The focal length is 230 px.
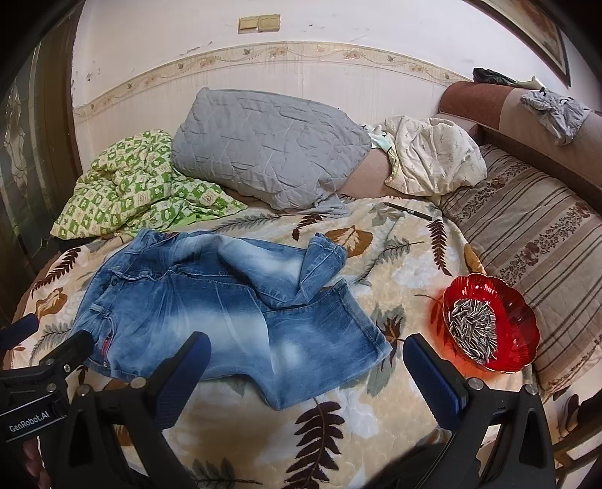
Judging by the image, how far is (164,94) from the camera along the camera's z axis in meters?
0.655

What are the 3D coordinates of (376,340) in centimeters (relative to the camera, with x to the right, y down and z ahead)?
(9.0, 9.6, 26.4)

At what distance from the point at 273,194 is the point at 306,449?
1.741 ft

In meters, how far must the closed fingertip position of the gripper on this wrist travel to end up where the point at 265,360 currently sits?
0.131

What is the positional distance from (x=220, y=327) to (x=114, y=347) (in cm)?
16.9

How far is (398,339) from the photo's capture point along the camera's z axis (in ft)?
0.991

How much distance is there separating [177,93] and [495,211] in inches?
47.54

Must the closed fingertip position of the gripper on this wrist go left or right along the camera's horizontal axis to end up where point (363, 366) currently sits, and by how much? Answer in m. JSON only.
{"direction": "right", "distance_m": 0.069}

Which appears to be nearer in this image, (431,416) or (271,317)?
(431,416)

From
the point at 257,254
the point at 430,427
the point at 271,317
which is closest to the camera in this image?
the point at 430,427

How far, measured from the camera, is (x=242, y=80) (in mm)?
683

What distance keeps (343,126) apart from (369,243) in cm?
36.5

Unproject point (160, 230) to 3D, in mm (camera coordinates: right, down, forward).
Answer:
(-372, -85, 510)

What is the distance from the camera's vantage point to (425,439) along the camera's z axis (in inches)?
7.23

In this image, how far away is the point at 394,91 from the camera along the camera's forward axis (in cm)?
72.6

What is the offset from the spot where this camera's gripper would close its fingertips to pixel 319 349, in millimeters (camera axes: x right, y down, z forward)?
(18, 70, 143)

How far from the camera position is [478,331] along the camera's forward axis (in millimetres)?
286

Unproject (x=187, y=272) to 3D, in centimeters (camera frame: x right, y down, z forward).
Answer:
(-20.5, 1.5, 36.8)

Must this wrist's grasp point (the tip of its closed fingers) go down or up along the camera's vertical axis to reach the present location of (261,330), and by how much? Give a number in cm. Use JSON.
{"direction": "down", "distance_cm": 4.6}

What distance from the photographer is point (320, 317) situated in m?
0.316

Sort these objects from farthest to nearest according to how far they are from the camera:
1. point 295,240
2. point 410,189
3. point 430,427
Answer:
point 410,189 → point 295,240 → point 430,427

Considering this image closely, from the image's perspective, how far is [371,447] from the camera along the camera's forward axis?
0.187 meters

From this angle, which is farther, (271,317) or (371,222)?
(371,222)

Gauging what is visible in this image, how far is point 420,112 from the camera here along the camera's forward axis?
782 mm

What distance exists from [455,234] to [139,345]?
0.698 m

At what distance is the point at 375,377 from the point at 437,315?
0.157 metres

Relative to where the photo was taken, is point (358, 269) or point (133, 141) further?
point (133, 141)
